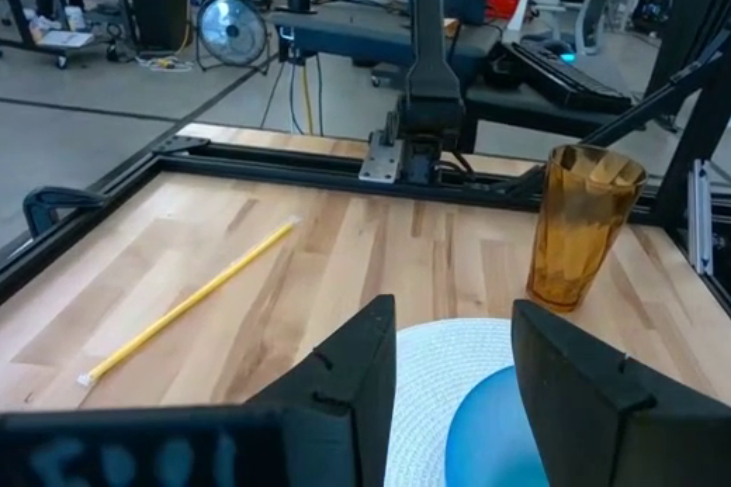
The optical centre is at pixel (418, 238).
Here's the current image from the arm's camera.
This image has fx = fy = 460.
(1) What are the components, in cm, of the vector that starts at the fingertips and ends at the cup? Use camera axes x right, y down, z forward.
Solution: 13.9, -3.4, 31.3
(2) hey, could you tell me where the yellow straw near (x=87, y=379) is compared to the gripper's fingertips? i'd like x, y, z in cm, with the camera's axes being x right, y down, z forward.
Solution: -26.8, 9.1, 24.2
